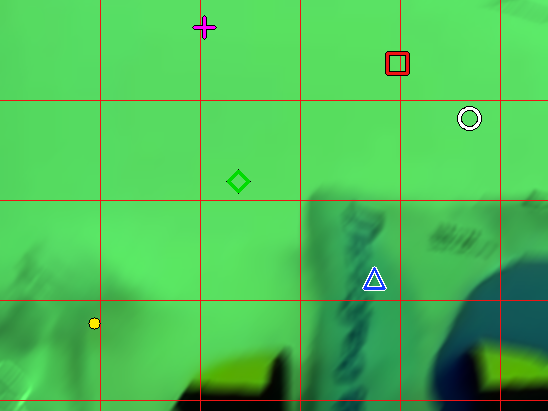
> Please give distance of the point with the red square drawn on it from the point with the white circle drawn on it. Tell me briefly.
approx 2.1 inches
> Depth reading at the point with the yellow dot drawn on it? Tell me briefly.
5.5 inches or so.
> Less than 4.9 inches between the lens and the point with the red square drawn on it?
no
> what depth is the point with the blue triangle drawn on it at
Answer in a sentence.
I'd say 4.8 inches.
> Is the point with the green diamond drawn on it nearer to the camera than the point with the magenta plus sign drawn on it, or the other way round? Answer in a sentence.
The closer one is the point with the green diamond drawn on it.
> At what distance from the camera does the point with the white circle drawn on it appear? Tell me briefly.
About 7.1 inches.
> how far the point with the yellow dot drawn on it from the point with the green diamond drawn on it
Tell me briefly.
About 3.5 inches, straight-line.
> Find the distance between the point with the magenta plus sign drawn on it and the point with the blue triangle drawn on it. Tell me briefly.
Straight line: 7.4 inches.
